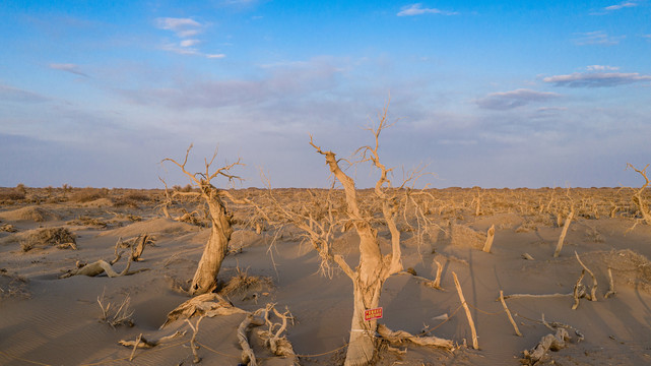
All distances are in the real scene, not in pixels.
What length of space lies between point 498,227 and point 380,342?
1453 centimetres

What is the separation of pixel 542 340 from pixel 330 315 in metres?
4.09

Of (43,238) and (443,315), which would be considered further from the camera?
(43,238)

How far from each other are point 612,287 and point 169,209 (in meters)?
29.1

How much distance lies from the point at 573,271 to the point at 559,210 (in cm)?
1090

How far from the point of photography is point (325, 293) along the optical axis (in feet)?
34.6

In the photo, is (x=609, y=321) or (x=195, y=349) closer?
(x=195, y=349)

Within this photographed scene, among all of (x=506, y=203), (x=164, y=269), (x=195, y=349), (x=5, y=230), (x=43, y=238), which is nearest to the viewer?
(x=195, y=349)

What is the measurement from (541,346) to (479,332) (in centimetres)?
145

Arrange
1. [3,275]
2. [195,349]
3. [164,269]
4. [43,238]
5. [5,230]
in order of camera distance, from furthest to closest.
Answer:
[5,230] → [43,238] → [164,269] → [3,275] → [195,349]

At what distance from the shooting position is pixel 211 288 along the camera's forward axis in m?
9.68

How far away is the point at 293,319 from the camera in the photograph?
759 cm

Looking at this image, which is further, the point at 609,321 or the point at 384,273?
the point at 609,321

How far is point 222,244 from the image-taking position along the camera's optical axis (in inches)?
377

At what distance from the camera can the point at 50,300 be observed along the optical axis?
7539 millimetres

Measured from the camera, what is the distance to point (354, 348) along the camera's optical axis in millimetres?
5883

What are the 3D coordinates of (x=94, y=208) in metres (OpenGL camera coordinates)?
(-17.52, -1.97, -29.48)

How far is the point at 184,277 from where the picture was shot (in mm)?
10781

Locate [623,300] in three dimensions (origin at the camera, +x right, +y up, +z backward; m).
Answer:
(7.25, -2.86, -9.45)

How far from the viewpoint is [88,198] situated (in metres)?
33.7

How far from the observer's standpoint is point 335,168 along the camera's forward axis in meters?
5.93

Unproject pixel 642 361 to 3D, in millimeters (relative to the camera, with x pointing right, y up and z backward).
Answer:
(5124, -2882, -6273)

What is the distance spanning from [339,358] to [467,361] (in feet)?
6.80
